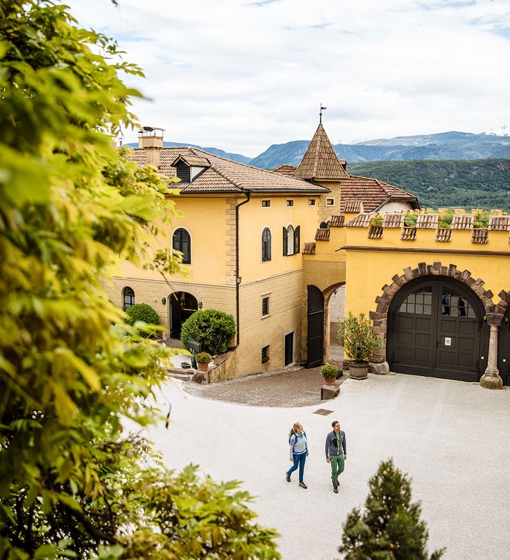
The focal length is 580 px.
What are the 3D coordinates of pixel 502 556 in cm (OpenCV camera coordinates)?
(388, 433, 908)

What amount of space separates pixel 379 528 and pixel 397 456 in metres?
6.60

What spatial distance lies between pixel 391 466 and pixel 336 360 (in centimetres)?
2213

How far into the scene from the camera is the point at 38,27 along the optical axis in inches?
174

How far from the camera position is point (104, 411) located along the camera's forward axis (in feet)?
11.4

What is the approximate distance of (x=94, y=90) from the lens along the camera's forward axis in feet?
13.4

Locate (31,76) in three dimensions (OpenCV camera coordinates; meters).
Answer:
(-1.09, -1.00, 2.83)

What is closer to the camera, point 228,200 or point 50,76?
point 50,76

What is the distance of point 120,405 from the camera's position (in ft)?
12.9

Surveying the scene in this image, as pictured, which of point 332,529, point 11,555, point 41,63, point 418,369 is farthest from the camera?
point 418,369

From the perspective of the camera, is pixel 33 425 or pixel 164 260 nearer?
pixel 33 425

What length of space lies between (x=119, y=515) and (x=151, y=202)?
2.97 meters

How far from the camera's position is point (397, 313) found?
61.5 feet

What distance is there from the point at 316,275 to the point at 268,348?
4255 millimetres

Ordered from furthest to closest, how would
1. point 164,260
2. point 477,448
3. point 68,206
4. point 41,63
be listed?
1. point 477,448
2. point 164,260
3. point 41,63
4. point 68,206

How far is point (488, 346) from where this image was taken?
58.2 feet

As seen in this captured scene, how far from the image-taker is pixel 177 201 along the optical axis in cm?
2239

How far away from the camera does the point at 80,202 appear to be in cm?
325

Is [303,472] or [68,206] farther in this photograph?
[303,472]

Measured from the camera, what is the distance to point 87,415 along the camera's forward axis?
348cm

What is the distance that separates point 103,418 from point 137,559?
3.93 ft

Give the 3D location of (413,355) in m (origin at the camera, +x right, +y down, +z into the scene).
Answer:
(5.10, 2.43, 18.66)

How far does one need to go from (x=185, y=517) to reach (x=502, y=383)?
1498 centimetres
